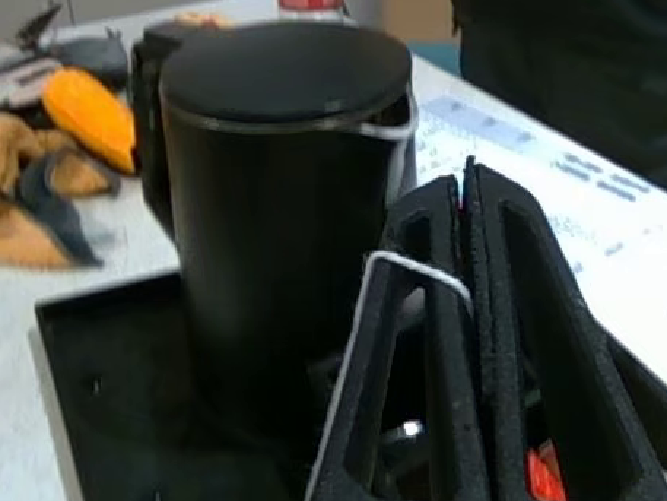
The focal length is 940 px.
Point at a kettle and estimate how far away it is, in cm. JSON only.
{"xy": [282, 194], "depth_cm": 41.7}
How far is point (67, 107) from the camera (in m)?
0.793
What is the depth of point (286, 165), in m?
0.408
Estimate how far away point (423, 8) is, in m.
2.795
